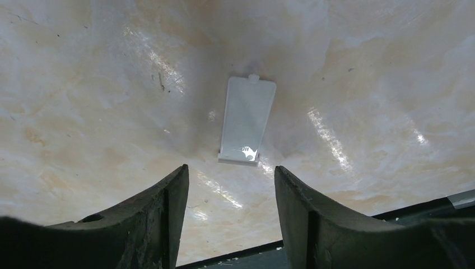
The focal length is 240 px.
Would you say the flat white battery cover located at (248, 120) is wider than 0.057 meters?
no
what depth is the flat white battery cover located at (248, 120) at
[m] No need to be exact.
roughly 0.14 meters
